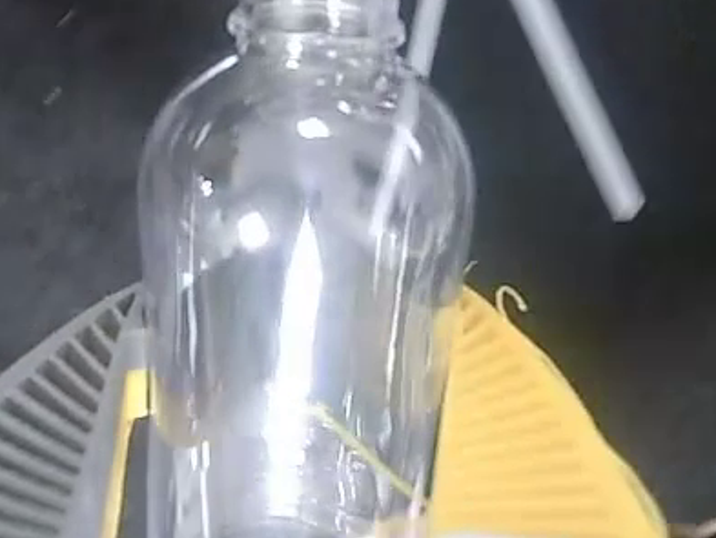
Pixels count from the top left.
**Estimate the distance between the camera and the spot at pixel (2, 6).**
The range from the camera to the spot at pixel (2, 6) is 12.8cm.

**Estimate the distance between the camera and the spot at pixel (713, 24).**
The range from the camera to the spot at pixel (713, 24) is 14.3cm.

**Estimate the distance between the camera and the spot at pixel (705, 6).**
The range from the camera to the spot at pixel (705, 6) is 14.1cm.

